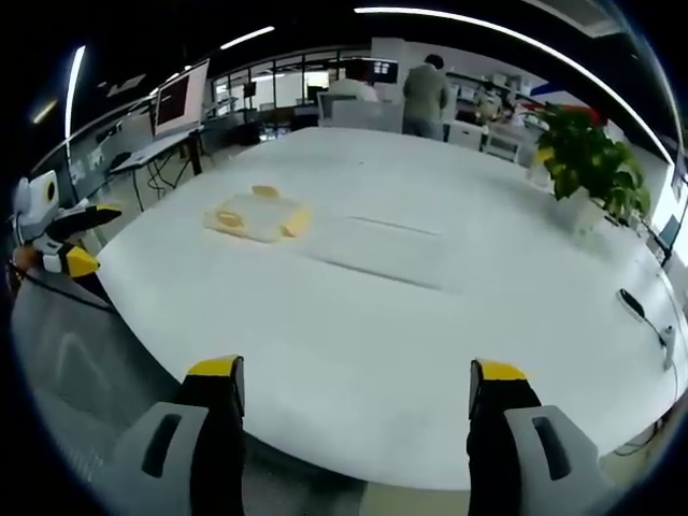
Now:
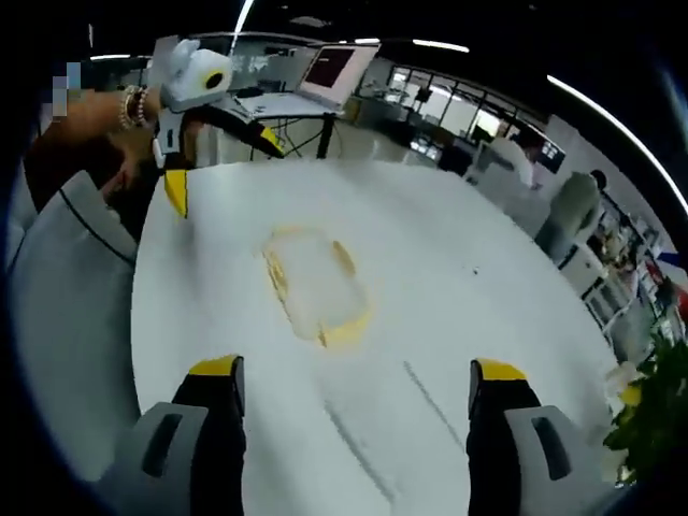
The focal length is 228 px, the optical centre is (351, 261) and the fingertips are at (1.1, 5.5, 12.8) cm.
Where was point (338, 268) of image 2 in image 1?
[266, 200]
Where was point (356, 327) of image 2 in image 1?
[304, 215]
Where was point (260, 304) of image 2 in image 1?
[228, 249]
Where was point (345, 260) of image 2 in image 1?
[268, 193]
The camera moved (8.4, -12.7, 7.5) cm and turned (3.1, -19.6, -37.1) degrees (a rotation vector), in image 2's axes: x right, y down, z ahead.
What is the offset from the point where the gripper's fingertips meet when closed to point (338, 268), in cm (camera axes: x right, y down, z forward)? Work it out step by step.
Same point in image 1: (266, 200)
Lens distortion: too large to triangulate
Depth by eye ≈ 33.8 cm
Right of the camera ≈ -2.0 cm
Down from the camera ≈ 0.9 cm
Offset = (right, down, depth) - fingertips = (-2.0, 0.9, 33.8) - (1.1, 5.5, 12.8) = (-3.1, -4.6, 21.0) cm
Would closing now pinch that exact spot? no
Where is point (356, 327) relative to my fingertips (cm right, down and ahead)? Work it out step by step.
Same point in image 1: (304, 215)
Lens distortion: small
With the camera's turn undone = (304, 215) rotated by (-3.1, 19.6, 37.1) degrees = (411, 232)
Disparity in y = 232 - 327 = -95 px
Pixels from centre = 232 - 261 = -29 px
Depth = (focal length * move down - pixels from centre * move ahead) / disparity = (228 * (-12.7) - (-29) * 7.5) / (-95) = (-2895.6 - (-217.5)) / (-95) = -2678.1 / (-95) = 28.2 cm
Right of the camera = (x - centre x) * depth / focal length = (356 - 351) * 28.2 / 228 = 0.6 cm
Down from the camera = (y - centre y) * depth / focal length = (327 - 261) * 28.2 / 228 = 8.2 cm
Offset = (right, down, depth) - fingertips = (0.6, 8.2, 28.2) - (1.1, 5.5, 12.8) = (-0.5, 2.7, 15.4) cm
Would closing now pinch that exact spot? no
